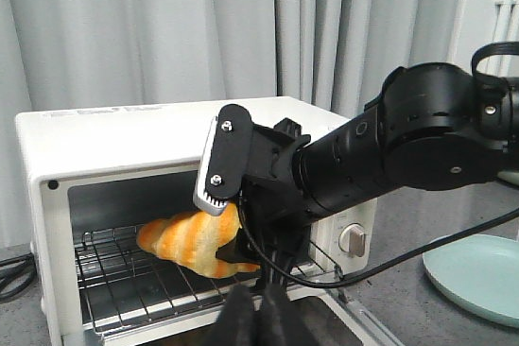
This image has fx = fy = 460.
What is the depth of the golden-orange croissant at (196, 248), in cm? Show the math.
True size: about 6.4 cm
Endpoints: (189, 212), (201, 274)
Apparent size = sqrt((201 - 189)^2 + (274 - 212)^2) = 63 px
Distance = focal length * true size / apparent size = 460 * 6.4 / 63 = 46.7 cm
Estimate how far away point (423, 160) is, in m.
0.26
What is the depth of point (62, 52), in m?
0.61
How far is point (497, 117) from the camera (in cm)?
24.6
